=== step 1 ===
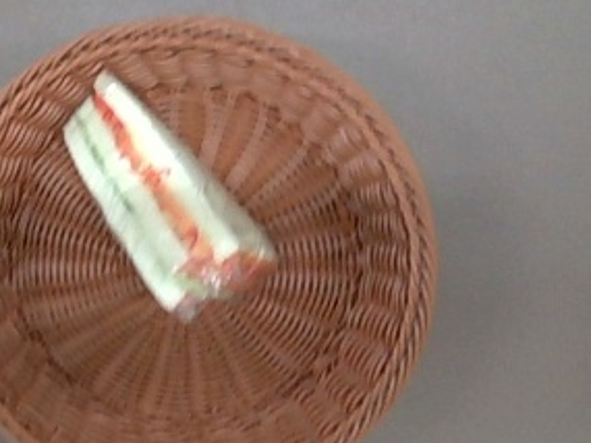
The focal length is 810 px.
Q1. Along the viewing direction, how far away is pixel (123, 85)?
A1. 451 millimeters

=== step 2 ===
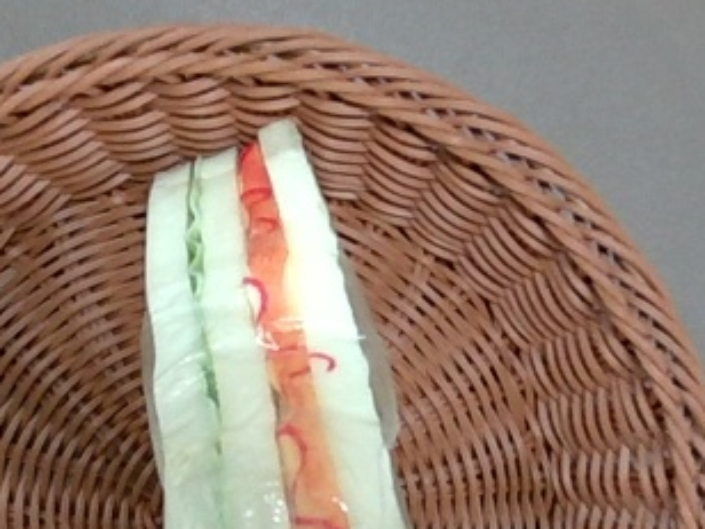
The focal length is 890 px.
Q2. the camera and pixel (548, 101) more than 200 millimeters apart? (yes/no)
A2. Yes

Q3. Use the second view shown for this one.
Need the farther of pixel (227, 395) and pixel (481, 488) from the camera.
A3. Pixel (481, 488)

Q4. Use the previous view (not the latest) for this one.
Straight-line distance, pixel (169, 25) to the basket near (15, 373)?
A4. 233 millimeters

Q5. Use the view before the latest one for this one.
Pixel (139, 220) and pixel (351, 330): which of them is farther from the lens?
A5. Pixel (351, 330)

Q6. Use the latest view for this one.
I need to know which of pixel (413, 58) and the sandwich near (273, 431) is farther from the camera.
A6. Pixel (413, 58)

